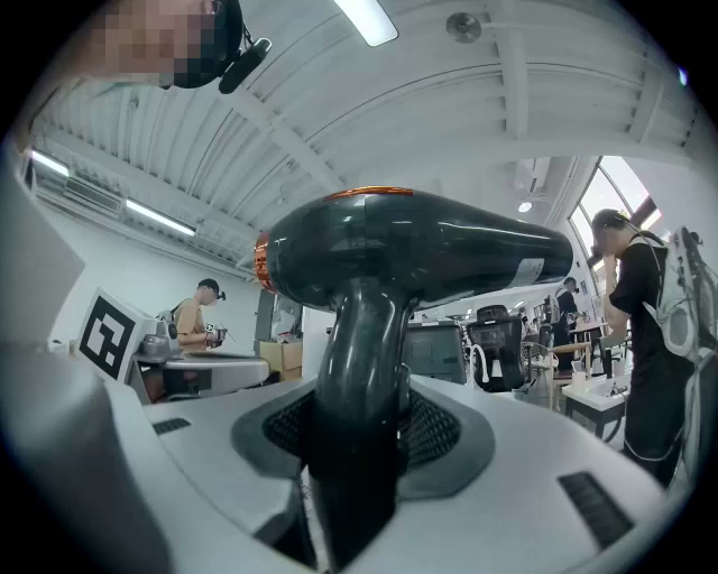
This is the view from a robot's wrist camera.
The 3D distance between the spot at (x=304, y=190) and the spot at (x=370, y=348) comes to 226 cm.
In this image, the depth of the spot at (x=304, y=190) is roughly 184 cm.
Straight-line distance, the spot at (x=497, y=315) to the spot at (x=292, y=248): 172 cm.
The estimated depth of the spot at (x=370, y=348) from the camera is 8 cm.
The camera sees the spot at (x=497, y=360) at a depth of 122 cm.
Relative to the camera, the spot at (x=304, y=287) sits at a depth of 10 cm.
